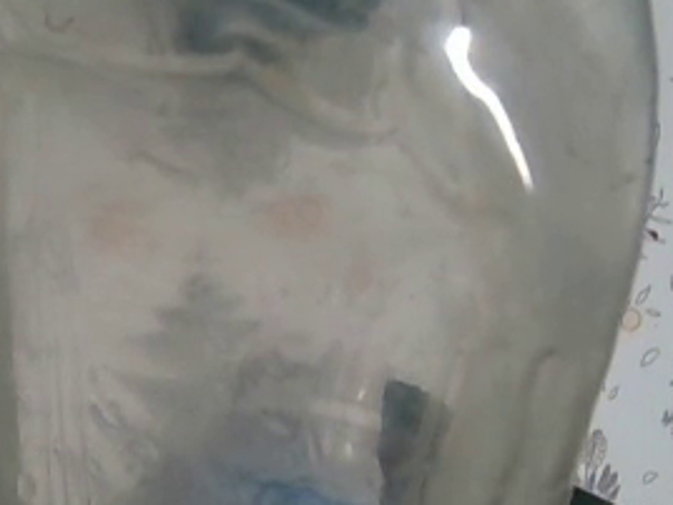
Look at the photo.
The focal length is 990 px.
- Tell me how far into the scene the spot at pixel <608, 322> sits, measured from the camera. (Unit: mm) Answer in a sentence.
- Measured from the camera, the spot at pixel <608, 322> is 354 mm away.
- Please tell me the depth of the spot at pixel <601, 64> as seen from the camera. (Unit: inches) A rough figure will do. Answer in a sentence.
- Measured from the camera, the spot at pixel <601, 64> is 14 in away.
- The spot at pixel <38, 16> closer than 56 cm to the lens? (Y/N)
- Y
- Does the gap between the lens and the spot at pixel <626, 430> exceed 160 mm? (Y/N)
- Y
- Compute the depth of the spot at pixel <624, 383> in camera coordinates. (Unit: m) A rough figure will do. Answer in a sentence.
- Along the camera's viewing axis, the spot at pixel <624, 383> is 0.35 m out.
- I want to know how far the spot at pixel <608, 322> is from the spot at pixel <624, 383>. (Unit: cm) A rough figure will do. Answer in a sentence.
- The distance of the spot at pixel <608, 322> from the spot at pixel <624, 383> is about 2 cm.
